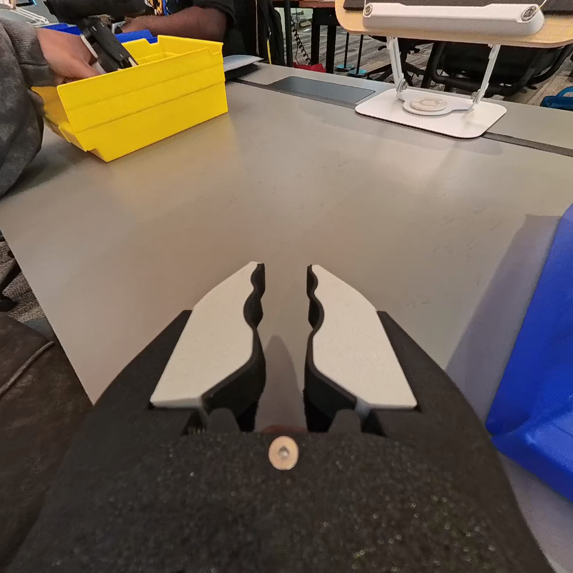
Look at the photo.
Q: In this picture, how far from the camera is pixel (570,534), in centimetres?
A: 12.0 centimeters, roughly.
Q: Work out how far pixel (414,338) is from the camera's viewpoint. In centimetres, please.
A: Roughly 18.7 centimeters.
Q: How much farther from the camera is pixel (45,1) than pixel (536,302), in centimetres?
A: Depth difference is 16.2 centimeters.
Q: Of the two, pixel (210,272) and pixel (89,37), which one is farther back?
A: The more distant is pixel (89,37).
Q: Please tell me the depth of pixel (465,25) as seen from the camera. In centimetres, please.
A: About 28.9 centimeters.
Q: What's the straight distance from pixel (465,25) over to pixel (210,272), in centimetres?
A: About 42.2 centimeters apart.
